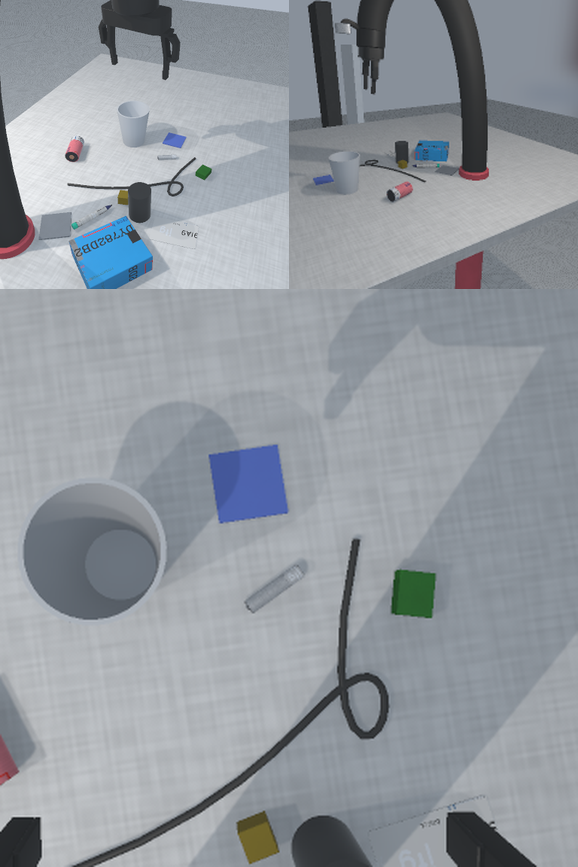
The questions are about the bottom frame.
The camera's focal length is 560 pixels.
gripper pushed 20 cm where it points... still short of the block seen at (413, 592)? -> Yes
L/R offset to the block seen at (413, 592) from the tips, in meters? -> Right: 0.13 m
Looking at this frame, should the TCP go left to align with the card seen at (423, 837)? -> No
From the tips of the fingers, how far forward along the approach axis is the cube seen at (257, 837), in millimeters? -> 217 mm
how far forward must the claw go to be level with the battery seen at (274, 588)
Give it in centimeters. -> 24 cm
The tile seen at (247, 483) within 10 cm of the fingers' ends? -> No
